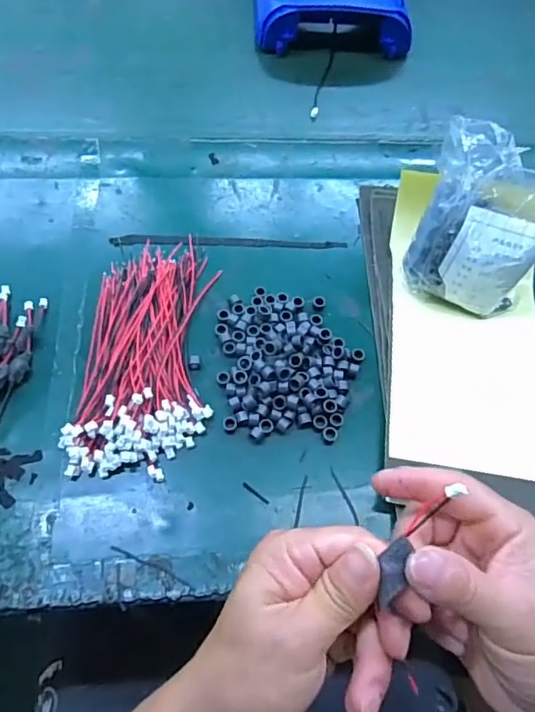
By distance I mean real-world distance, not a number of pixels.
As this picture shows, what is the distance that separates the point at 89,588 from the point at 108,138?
0.39m

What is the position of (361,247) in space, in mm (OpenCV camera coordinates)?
(82, -95, 478)

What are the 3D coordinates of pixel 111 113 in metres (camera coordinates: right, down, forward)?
(-0.154, -0.241, 0.534)

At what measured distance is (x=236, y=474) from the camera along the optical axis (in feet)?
1.26

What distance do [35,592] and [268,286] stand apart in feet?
0.87

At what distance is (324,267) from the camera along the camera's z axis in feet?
1.54

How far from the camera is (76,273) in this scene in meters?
0.45

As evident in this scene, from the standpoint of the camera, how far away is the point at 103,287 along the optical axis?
439mm

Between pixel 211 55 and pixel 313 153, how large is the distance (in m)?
0.18

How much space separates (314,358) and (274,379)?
0.04 meters

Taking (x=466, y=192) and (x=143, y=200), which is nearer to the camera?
(x=466, y=192)

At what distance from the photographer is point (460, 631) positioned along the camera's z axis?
0.857 ft

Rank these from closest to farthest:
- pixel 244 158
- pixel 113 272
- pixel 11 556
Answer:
pixel 11 556, pixel 113 272, pixel 244 158

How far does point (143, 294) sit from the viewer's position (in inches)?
16.89

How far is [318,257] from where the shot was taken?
18.60 inches

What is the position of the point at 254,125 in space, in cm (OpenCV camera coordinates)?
(-1.3, -23.1, 53.8)

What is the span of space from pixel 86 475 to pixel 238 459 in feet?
0.33

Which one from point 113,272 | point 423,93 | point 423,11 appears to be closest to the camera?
point 113,272

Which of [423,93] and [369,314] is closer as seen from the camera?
[369,314]

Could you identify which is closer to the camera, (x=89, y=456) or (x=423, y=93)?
(x=89, y=456)

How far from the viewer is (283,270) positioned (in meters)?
0.46

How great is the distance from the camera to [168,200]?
486mm

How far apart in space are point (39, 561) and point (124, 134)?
379 mm
